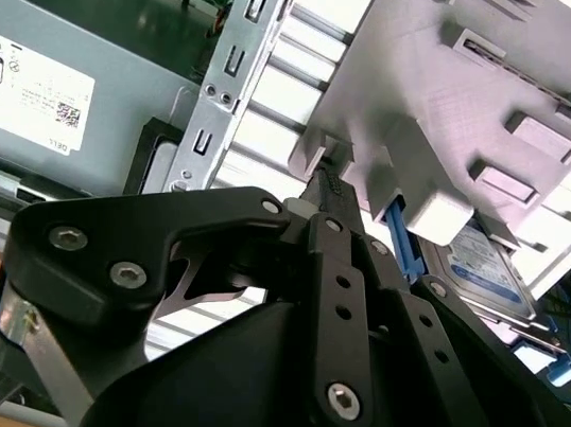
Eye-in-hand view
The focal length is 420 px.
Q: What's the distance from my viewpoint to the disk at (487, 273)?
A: 29 cm
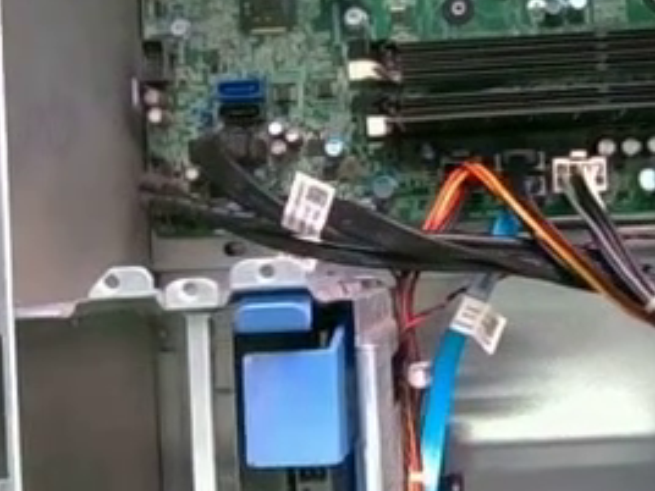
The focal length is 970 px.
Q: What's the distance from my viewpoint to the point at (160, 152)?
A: 37 cm
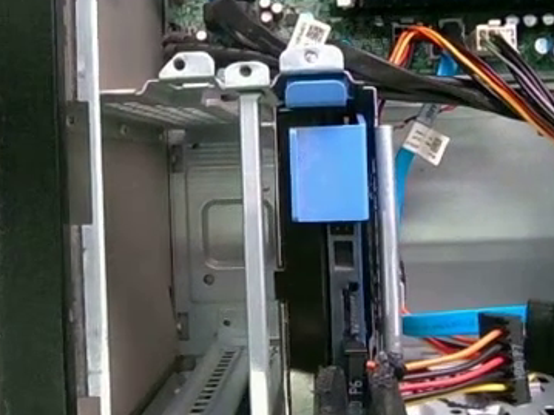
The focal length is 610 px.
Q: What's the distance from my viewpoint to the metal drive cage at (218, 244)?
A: 33 cm
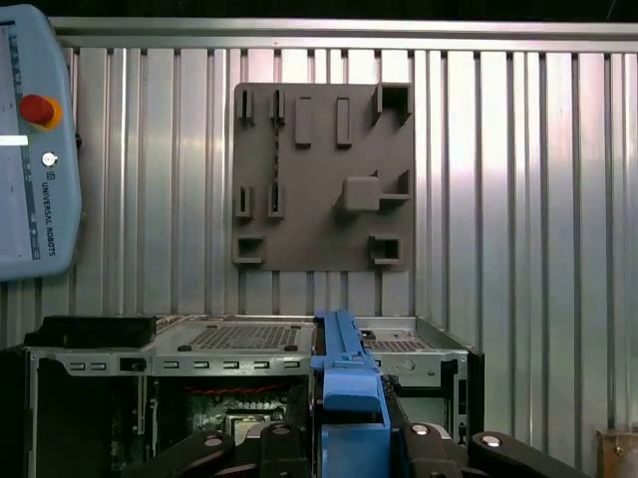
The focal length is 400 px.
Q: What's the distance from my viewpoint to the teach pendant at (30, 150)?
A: 42 cm
